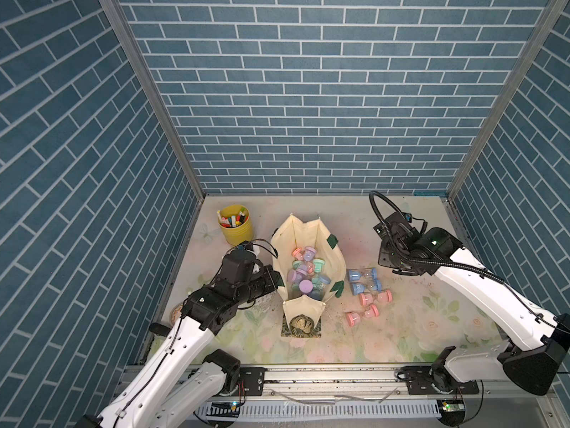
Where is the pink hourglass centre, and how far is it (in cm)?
(296, 253), 96.1 cm
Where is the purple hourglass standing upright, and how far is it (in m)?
(305, 286), 0.837 m
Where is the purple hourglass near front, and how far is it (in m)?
(293, 275), 0.874 m
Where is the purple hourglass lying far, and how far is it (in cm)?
(310, 251), 94.6 cm
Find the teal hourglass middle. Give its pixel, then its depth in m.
(319, 263), 0.918 m
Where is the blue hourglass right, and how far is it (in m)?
(356, 288), 0.899 m
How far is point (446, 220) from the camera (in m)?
1.160
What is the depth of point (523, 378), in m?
0.440
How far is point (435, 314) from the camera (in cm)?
88.6
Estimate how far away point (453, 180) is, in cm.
121.1
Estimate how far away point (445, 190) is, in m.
1.270
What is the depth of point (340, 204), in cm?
121.0
